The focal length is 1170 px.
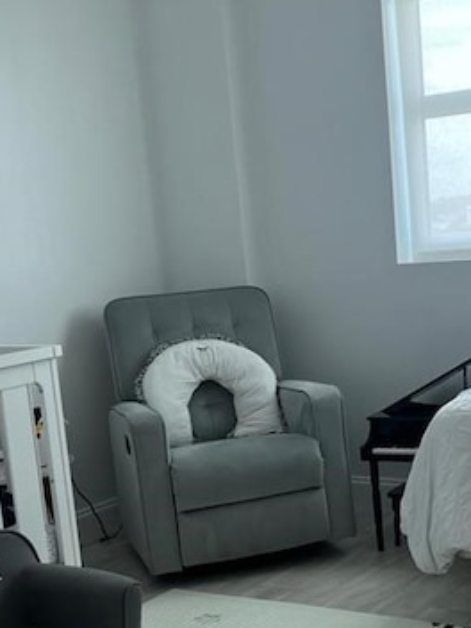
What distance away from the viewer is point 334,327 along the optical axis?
15.0 feet

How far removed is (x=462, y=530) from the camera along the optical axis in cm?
310

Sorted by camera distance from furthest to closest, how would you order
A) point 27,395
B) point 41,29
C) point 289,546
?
point 41,29, point 289,546, point 27,395

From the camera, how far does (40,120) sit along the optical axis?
4387mm

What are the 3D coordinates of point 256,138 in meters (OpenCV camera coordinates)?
(0.08, -0.68, 4.68)

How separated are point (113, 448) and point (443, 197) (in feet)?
5.01

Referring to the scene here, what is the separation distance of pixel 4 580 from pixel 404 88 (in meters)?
2.47

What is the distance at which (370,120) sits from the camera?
14.4 feet

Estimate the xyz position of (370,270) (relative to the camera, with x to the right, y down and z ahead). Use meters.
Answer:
(0.51, -0.16, 4.46)

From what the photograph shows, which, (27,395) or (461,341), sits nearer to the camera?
(27,395)

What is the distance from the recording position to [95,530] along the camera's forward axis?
14.8 feet

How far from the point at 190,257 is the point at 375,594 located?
73.0 inches

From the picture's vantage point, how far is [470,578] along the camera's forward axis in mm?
3479

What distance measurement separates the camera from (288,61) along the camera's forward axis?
180 inches

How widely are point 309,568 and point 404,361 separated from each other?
993 millimetres

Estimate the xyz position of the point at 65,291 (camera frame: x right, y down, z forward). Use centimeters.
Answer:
(-64, -8, 445)

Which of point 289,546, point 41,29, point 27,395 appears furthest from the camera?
point 41,29

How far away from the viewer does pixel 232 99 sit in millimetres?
4656

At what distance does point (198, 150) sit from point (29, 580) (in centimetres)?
233

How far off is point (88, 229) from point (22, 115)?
0.50m

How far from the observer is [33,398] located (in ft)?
10.4

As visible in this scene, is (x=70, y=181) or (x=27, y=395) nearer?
(x=27, y=395)
